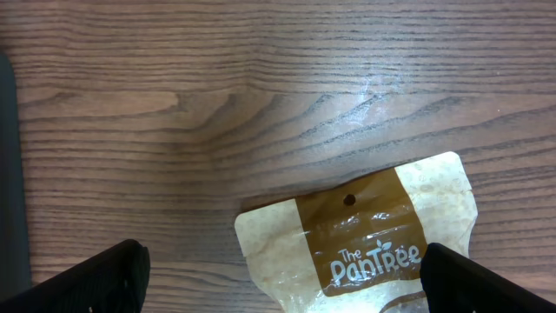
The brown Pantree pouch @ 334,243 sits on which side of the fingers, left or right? Right.
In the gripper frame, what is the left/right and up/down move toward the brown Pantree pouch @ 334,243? Right: 1.4 inches; down: 2.1 inches.
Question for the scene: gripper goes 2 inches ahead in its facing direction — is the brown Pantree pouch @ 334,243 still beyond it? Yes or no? Yes.
